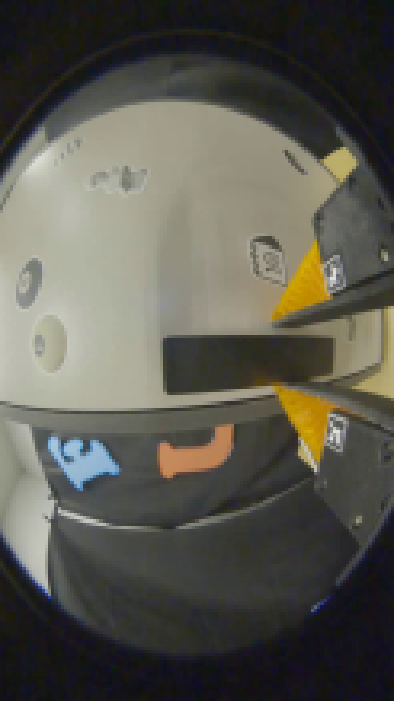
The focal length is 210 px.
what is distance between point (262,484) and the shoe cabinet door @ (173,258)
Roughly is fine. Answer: Roughly 89 centimeters.
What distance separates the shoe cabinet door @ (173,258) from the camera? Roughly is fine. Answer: Roughly 13 centimeters.
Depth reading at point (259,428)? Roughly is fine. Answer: Roughly 63 centimeters.
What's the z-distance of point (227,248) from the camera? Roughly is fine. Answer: Roughly 14 centimeters.
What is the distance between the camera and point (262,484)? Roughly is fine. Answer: Roughly 68 centimeters.
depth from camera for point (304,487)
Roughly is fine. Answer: Roughly 68 centimeters.
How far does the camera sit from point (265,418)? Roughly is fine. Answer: Roughly 63 centimeters.
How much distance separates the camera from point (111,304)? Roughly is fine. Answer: Roughly 13 centimeters.
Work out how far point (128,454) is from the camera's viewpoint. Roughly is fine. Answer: Roughly 62 centimeters.
